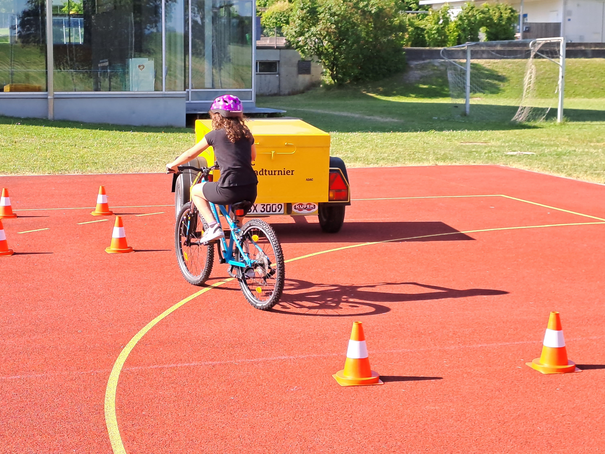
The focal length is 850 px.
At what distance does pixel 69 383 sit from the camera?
18.4 ft

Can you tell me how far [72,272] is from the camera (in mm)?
8859

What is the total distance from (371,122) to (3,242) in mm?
22454

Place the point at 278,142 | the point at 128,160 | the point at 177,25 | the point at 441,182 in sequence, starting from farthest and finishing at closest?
the point at 177,25, the point at 128,160, the point at 441,182, the point at 278,142

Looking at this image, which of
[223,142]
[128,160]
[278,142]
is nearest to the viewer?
[223,142]

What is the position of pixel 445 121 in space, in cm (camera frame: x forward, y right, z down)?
(3120, 521, -383)

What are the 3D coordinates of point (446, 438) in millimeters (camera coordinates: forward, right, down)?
(4813, 809, 1192)

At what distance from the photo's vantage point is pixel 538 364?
5.98 m

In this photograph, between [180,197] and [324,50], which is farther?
[324,50]

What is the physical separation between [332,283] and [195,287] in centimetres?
137

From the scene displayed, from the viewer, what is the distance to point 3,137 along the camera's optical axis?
22.3 metres

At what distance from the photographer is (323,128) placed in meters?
28.3

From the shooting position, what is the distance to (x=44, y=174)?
17191 mm

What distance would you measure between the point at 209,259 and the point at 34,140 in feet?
51.1

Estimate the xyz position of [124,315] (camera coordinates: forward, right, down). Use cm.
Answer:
(727, -152, 76)

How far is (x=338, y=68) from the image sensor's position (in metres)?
50.1

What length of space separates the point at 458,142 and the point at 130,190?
12.0m

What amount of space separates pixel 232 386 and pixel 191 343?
3.31ft

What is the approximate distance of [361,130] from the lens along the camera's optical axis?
27.6m

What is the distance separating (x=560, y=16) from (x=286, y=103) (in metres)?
31.9

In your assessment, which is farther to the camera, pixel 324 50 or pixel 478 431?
pixel 324 50

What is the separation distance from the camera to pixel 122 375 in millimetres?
5777
